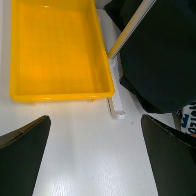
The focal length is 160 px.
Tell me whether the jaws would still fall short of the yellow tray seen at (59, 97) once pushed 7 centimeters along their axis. Yes
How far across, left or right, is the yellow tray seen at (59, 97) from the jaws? Looks like 82 millimeters to the left.
